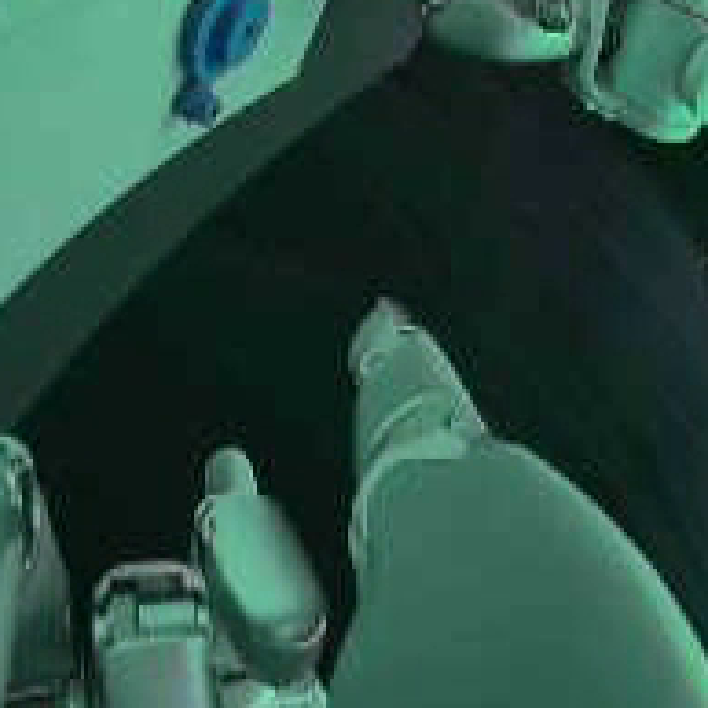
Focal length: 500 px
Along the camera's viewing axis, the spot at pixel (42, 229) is 22 cm out.
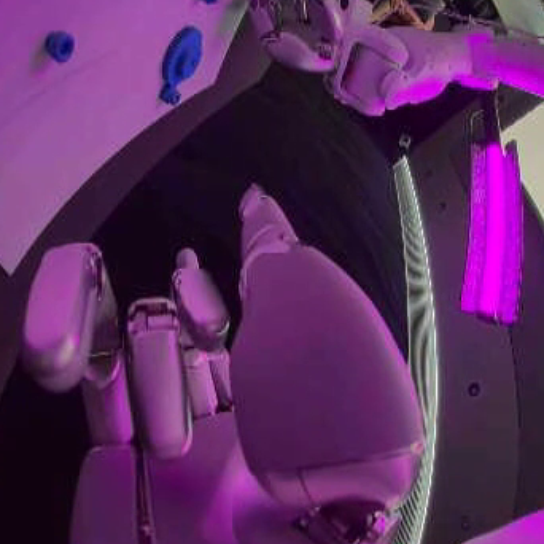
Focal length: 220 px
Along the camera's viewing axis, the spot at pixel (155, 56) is 15 cm out.
